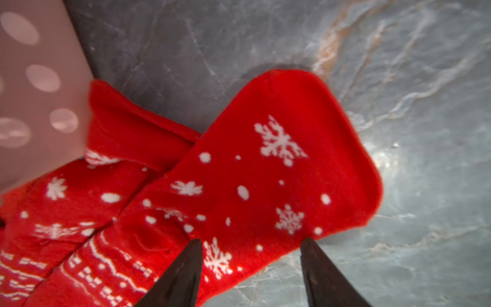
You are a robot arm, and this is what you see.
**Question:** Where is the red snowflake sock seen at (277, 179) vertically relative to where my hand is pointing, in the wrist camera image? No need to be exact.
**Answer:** The red snowflake sock seen at (277, 179) is 4 centimetres up.

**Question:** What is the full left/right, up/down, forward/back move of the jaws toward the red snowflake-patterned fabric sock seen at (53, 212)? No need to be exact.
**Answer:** Shift 10 centimetres left, 2 centimetres up and 0 centimetres forward.

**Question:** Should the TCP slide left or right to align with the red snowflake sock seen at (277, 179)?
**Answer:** I'd say right.

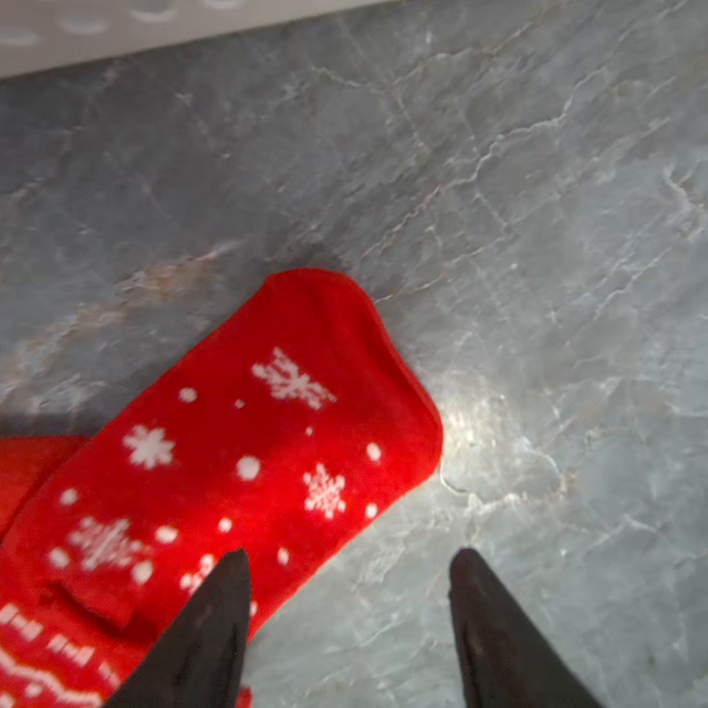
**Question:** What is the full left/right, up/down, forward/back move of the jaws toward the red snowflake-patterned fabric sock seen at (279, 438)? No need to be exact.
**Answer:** Shift 2 centimetres left, 1 centimetre up and 3 centimetres forward.

